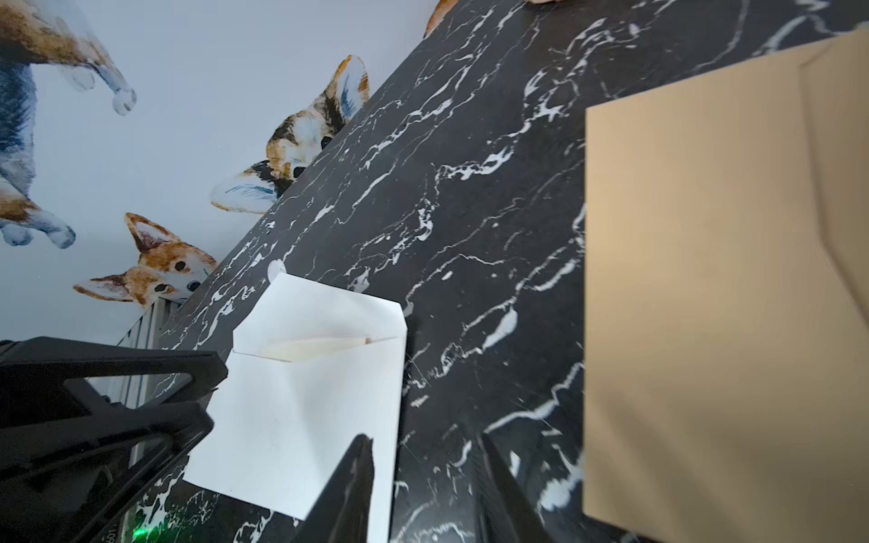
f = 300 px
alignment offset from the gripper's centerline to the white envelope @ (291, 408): left: 10.1 cm, then down: 10.1 cm
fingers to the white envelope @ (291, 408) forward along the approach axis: 10.2 cm
